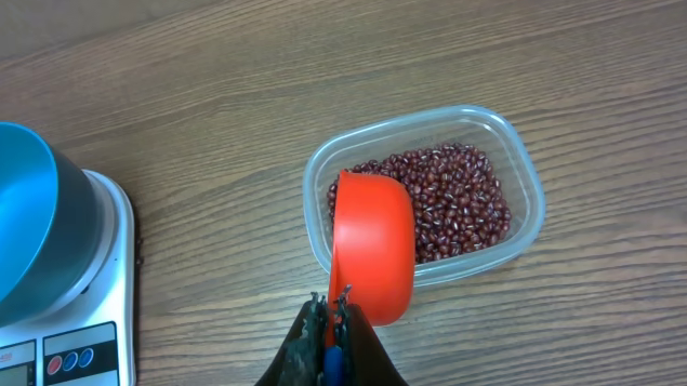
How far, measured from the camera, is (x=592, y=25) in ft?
1.165

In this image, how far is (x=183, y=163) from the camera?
367 mm

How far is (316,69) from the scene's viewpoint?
0.385m

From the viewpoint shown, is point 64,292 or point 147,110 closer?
point 64,292

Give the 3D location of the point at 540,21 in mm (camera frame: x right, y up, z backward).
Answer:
(206, 181, -366)

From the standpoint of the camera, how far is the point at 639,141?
1.008ft

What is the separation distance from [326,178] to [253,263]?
110mm

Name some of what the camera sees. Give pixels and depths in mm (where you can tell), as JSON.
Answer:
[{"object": "red-orange scoop", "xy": [371, 248]}, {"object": "tub", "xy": [525, 183], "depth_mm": 240}]

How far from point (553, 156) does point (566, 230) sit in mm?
69

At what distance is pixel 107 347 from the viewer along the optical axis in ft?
0.954

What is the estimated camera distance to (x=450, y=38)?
374 mm

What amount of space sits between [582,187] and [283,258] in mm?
267

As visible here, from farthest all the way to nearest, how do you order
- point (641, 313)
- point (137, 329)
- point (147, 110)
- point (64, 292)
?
1. point (147, 110)
2. point (137, 329)
3. point (64, 292)
4. point (641, 313)

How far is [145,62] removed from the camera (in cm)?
42.8

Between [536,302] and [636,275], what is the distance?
0.260ft

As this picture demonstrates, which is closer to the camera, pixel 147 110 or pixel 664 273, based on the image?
pixel 664 273

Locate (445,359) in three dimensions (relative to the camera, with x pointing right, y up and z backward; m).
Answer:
(0.078, -0.128, -0.270)

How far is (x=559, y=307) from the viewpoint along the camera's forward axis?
271mm
